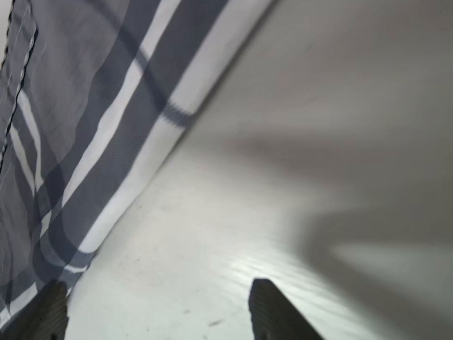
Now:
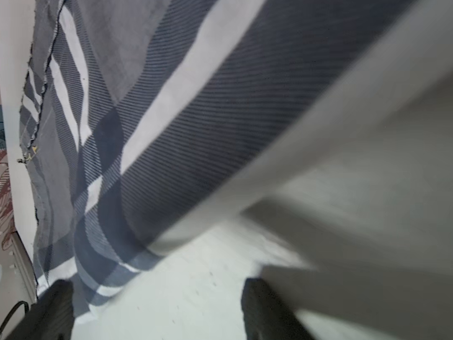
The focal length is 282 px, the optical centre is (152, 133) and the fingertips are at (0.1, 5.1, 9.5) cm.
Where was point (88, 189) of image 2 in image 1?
[42, 221]
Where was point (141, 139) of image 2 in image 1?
[73, 184]
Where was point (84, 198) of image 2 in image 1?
[39, 229]
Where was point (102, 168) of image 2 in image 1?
[51, 205]
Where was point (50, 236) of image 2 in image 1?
[11, 272]
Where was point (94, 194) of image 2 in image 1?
[46, 223]
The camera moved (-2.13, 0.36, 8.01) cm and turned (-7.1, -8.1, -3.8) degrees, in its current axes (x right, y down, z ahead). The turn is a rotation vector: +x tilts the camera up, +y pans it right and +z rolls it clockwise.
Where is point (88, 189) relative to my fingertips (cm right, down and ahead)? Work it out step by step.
Same point in image 1: (42, 221)
Lens distortion: small, but non-square pixels can throw off triangulation
Depth ≈ 16.4 cm
Right of the camera ≈ -3.7 cm
Down from the camera ≈ 3.0 cm
From the fingertips = (right, down, depth) − fingertips = (-3.7, 3.0, 16.4) − (0.1, 5.1, 9.5) = (-3.8, -2.1, 6.9) cm
Between the fingers? no
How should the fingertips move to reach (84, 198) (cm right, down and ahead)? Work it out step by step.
Same point in image 1: (39, 229)
Lens distortion: small, but non-square pixels can throw off triangulation
Depth ≈ 17.0 cm
Right of the camera ≈ -4.1 cm
Down from the camera ≈ 3.7 cm
From the fingertips = (right, down, depth) − fingertips = (-4.1, 3.7, 17.0) − (0.1, 5.1, 9.5) = (-4.2, -1.4, 7.5) cm
Between the fingers? no
